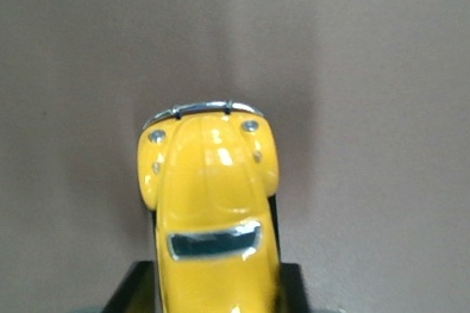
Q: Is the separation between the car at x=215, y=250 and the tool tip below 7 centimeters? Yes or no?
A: Yes.
